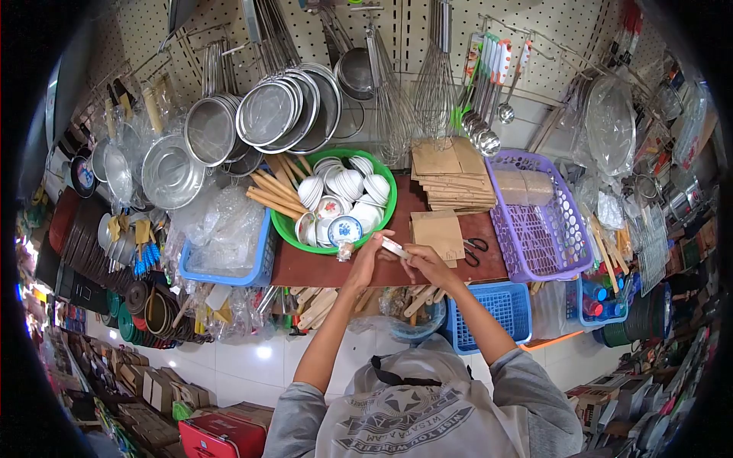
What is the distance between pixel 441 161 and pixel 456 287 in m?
0.371

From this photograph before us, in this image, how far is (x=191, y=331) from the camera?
966mm

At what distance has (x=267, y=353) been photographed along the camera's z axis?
10.524ft

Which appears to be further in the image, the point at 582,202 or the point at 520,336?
the point at 520,336

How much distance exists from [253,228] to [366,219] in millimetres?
302

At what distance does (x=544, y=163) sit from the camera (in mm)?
689

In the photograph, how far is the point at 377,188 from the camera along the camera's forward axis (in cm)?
59.8

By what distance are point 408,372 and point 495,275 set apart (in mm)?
408

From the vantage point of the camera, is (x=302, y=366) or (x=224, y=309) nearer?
(x=302, y=366)

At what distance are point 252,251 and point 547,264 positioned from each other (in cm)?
92.2

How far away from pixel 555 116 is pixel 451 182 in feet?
1.424

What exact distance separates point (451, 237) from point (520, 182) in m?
0.349

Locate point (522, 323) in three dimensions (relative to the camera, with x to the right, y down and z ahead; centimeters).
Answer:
(72.0, 45.9, 92.9)

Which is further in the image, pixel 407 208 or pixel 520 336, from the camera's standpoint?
pixel 520 336

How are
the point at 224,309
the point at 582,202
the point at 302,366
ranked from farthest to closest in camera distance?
the point at 224,309
the point at 582,202
the point at 302,366

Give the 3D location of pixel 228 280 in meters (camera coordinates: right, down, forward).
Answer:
(-0.378, 0.127, 0.507)

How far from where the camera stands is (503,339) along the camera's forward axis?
0.374 m

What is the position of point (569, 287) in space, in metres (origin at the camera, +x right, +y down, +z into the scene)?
(0.870, 0.255, 0.767)

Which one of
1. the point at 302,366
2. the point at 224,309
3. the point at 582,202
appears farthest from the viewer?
the point at 224,309

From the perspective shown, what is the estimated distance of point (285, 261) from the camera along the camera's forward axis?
67.7 cm

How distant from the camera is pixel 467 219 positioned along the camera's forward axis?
2.442 feet

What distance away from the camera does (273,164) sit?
0.618 metres

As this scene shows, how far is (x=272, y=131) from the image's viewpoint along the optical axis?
1.197ft
